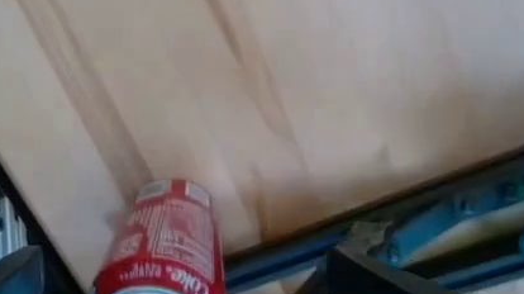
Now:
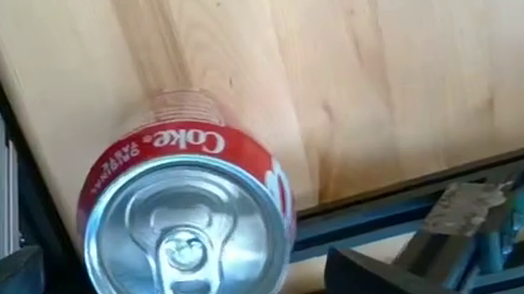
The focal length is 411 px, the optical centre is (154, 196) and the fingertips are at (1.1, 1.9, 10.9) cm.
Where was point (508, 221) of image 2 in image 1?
[385, 255]
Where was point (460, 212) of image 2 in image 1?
[352, 250]
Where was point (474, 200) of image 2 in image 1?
[363, 240]
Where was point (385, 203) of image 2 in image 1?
[308, 240]
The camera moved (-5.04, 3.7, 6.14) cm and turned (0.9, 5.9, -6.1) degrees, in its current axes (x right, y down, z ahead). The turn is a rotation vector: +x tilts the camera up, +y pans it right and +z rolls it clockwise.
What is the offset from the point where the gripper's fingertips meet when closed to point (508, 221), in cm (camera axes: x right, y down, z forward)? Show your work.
Same point in image 1: (385, 255)
Lens distortion: small
With the camera's turn undone = (385, 255) rotated by (-0.9, -5.9, 6.1) degrees = (325, 279)
Disparity in x = 325 − 508 = -183 px
Pixels from centre = 325 − 154 = 171 px
Depth = (focal length × move right − pixels from centre × move ahead) / disparity = (411 × (-5.04) − 171 × 6.14) / (-183) = (-2071.44 − 1049.94) / (-183) = -3121.38 / (-183) = 17.1 cm
Right of the camera ≈ 14.9 cm
Down from the camera ≈ 1.0 cm
Offset = (right, down, depth) − fingertips = (14.9, 1.0, 17.1) − (1.1, 1.9, 10.9) = (13.8, -0.9, 6.2) cm
Would the fingertips close on that exact spot? no
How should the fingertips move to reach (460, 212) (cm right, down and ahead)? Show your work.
Same point in image 1: (352, 250)
Lens distortion: small
With the camera's turn undone = (352, 250) rotated by (-0.9, -5.9, 6.1) degrees = (296, 272)
Disparity in x = 296 − 460 = -164 px
Pixels from centre = 296 − 154 = 142 px
Depth = (focal length × move right − pixels from centre × move ahead) / disparity = (411 × (-5.04) − 142 × 6.14) / (-164) = (-2071.44 − 871.88) / (-164) = -2943.32 / (-164) = 17.9 cm
Right of the camera ≈ 13.5 cm
Down from the camera ≈ 0.7 cm
Offset = (right, down, depth) − fingertips = (13.5, 0.7, 17.9) − (1.1, 1.9, 10.9) = (12.4, -1.2, 7.0) cm
Would the fingertips close on that exact spot? no
